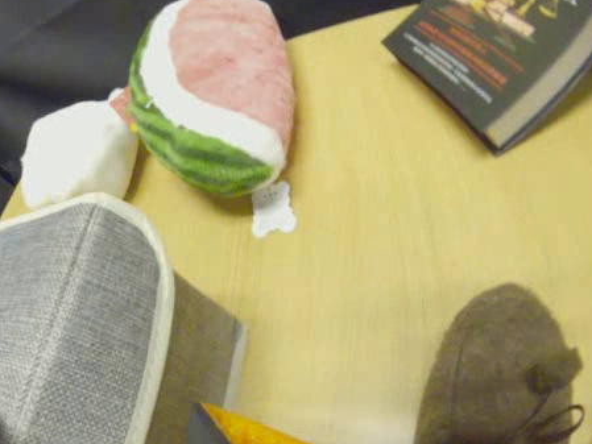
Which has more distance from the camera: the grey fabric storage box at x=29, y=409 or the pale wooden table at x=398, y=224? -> The pale wooden table is further.
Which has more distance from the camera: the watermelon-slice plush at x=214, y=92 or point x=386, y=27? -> Point x=386, y=27 is further.
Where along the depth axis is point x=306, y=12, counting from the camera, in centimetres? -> It's about 58.4 centimetres away.
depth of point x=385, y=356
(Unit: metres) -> Close to 0.253 metres.
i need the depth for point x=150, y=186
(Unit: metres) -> Roughly 0.456 metres from the viewpoint.
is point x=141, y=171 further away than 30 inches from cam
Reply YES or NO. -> NO
